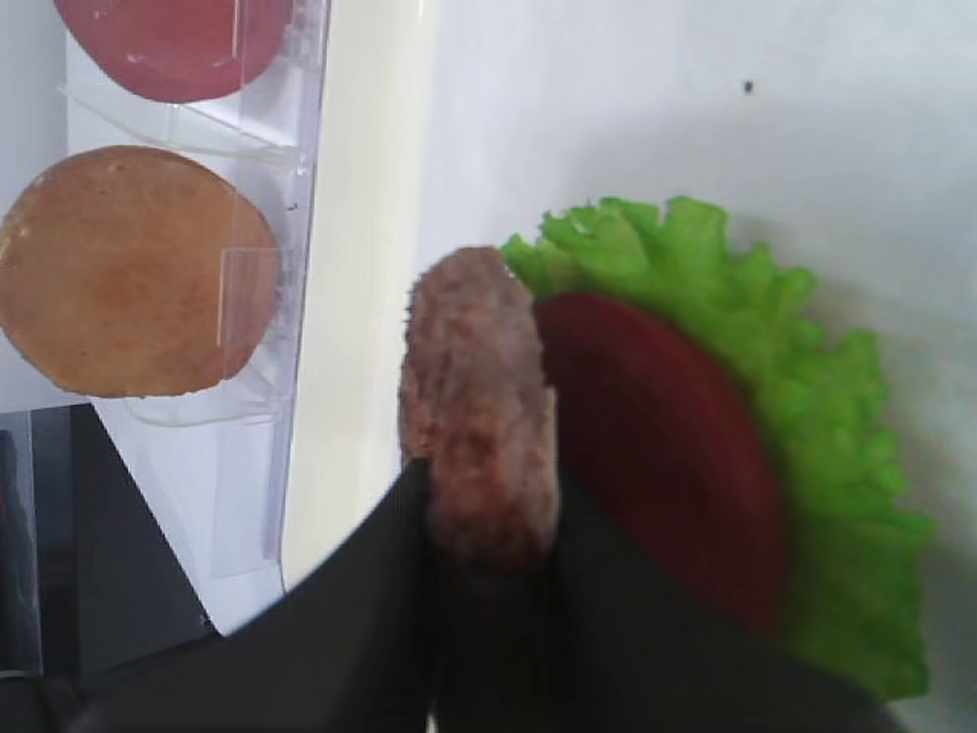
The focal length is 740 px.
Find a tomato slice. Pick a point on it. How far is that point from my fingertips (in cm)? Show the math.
Where the fingertips would meet: at (490, 496), depth ≈ 12.2 cm
Tomato slice: at (664, 449), depth ≈ 12.5 cm
Forward = object depth − fingertip depth = 12.5 − 12.2 = 0.3 cm
Right of the fingertips ≈ 2.9 cm
Down from the fingertips ≈ -0.7 cm
Straight-line distance = √(forward² + right² + down²) = √(0.3² + 2.9² + (-0.7)²) = 3.0 cm
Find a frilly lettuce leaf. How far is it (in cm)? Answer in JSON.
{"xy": [794, 429], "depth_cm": 11.4}
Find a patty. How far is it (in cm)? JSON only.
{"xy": [477, 410], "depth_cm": 8.7}
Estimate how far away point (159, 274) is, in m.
0.262
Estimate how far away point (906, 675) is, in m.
0.106
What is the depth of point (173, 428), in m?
0.446
